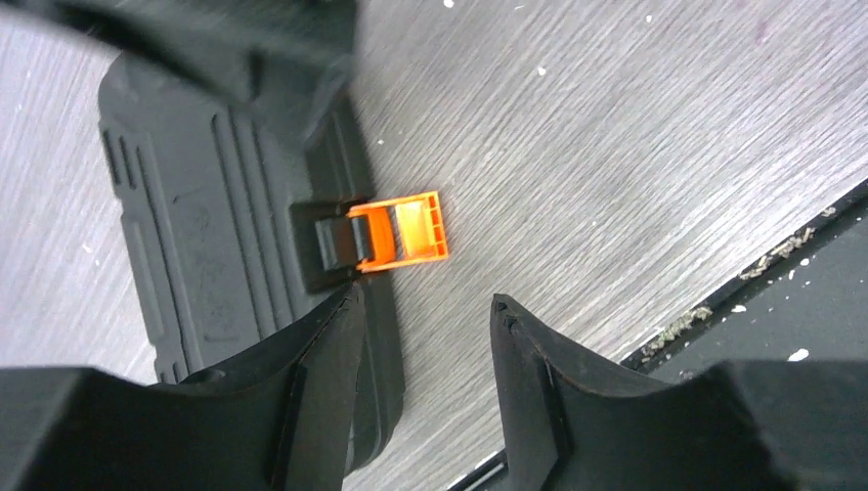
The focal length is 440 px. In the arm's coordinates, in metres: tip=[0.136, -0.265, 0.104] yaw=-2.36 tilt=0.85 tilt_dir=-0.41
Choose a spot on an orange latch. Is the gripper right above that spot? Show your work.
Orange latch: at (417, 209)
Spot straight below the gripper: (495, 265)
Gap right in the image ≈ -0.043 m
Gap up in the image ≈ 0.030 m
Image right, in the arm's axes = (cos(yaw), sin(yaw)) = (cos(-2.36), sin(-2.36)) = (-0.710, -0.704)
Image up, in the arm's axes = (-sin(yaw), cos(yaw)) = (0.704, -0.710)
Move = gap right × image right + gap up × image up = -0.043 × (-0.710, -0.704) + 0.030 × (0.704, -0.710) = (0.052, 0.009) m
Goal = tip + move = (0.136, -0.265) + (0.052, 0.009) = (0.188, -0.256) m
Distance to move = √(0.052² + 0.009²) = 0.053 m
Lined up (within 0.02 m)? 0.053 ≥ 0.02, so no
